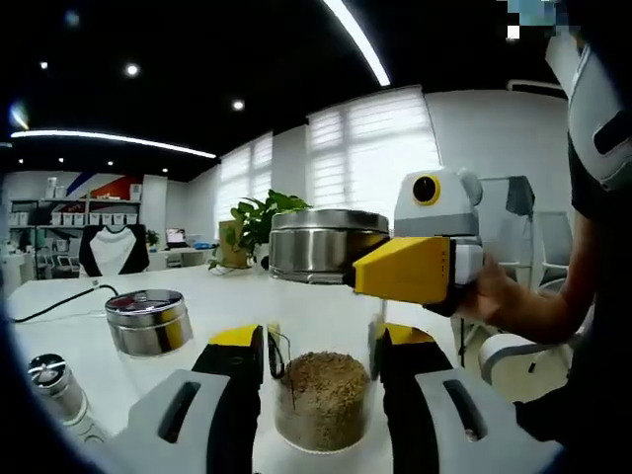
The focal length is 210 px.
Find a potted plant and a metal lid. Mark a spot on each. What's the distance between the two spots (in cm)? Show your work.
Potted plant: at (253, 214), depth: about 84.2 cm
Metal lid: at (165, 303), depth: about 8.0 cm
Difference across the image: about 24.4 cm
Depth difference = 84.2 - 8.0 = 76.2 cm
Distance = sqrt(difference across the image^2 + depth difference^2) = sqrt(24.4^2 + 76.2^2) = 80.0 cm
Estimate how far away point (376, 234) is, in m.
0.077
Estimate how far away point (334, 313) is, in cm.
7.5
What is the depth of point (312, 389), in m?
0.073
